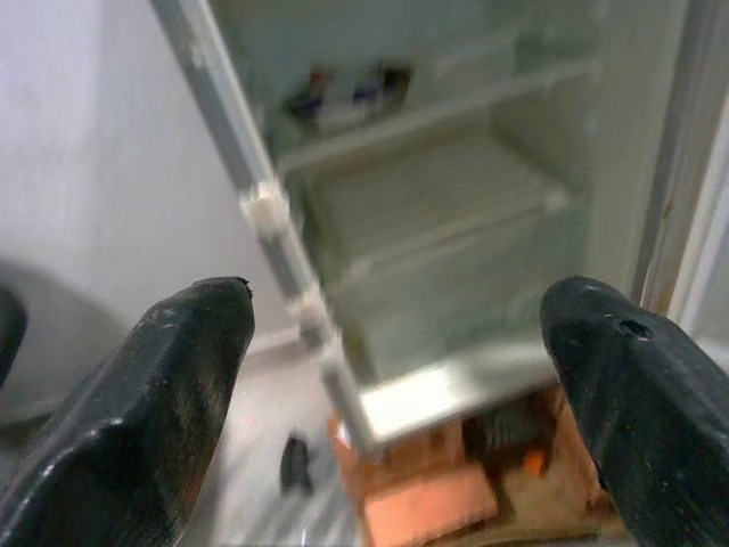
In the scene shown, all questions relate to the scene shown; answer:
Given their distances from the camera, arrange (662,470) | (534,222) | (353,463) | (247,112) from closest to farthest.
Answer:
(662,470) → (247,112) → (534,222) → (353,463)

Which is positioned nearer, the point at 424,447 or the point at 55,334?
the point at 424,447

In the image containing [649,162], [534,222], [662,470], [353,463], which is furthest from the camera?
[353,463]

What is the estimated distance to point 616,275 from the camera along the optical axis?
604 millimetres

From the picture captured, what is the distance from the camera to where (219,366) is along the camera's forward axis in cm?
8.2

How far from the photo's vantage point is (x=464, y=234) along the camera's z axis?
570 mm

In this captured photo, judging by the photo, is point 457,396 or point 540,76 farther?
point 457,396

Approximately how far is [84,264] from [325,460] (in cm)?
59.0

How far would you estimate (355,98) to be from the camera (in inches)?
19.03

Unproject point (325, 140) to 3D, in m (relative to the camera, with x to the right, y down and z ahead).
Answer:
(-0.043, -0.138, 0.471)

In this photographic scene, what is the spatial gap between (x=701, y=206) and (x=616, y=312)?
1.375 feet

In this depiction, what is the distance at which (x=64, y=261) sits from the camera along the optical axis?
2.782 feet

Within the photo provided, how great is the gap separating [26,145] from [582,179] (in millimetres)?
841

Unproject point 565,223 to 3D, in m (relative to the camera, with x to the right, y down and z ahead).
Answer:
(0.265, -0.067, 0.609)

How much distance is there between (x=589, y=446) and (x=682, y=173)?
480 millimetres

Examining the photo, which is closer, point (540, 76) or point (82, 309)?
point (540, 76)

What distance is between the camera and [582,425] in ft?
0.277

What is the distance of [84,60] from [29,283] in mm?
437

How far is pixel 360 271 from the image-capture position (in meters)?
0.559

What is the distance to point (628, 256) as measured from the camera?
0.574 metres

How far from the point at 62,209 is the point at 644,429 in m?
0.940

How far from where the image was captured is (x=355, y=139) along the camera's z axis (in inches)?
18.77

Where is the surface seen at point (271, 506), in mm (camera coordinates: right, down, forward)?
(-176, 429, 844)
